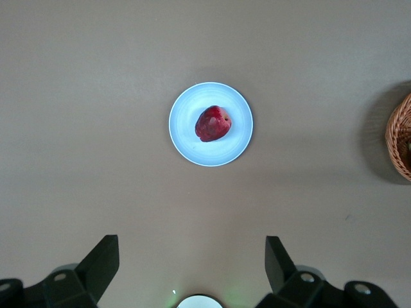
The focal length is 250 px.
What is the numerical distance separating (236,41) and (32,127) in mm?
562

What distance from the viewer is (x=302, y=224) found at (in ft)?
2.124

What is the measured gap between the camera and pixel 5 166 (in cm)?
67.2

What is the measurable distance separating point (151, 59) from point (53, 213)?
1.650ft

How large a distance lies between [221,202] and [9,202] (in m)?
0.595

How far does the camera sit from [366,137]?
59.4cm

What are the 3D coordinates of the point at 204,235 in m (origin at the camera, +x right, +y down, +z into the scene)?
(-0.010, 0.214, 0.673)

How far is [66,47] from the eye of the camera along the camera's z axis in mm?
599

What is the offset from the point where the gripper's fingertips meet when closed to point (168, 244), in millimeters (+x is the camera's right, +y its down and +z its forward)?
(-99, 181, 522)

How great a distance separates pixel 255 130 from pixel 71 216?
55.3 centimetres

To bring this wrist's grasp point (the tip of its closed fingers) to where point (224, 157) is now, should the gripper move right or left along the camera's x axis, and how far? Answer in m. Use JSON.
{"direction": "right", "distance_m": 0.050}

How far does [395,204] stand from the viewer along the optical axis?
621 mm

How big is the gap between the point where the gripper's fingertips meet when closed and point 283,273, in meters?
0.068

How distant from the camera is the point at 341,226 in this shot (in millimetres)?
642

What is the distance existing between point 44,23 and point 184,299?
2.667 ft

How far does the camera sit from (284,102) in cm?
59.1

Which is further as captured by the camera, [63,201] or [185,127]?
[63,201]

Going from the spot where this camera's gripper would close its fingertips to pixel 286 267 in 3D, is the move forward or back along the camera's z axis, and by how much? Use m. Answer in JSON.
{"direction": "back", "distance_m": 0.049}

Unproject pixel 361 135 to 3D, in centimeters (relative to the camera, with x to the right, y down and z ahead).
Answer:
(37.1, -5.1, 59.3)

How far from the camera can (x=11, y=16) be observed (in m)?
0.592

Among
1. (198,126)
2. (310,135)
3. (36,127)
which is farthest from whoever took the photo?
(36,127)

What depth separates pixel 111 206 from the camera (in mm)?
675

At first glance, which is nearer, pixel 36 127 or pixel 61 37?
pixel 61 37

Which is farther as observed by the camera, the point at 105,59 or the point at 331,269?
the point at 331,269

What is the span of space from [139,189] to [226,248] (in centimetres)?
28.5

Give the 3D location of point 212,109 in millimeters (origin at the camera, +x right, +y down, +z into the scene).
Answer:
(12, -104, 547)

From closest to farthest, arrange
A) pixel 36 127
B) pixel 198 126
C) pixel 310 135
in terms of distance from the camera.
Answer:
pixel 198 126, pixel 310 135, pixel 36 127
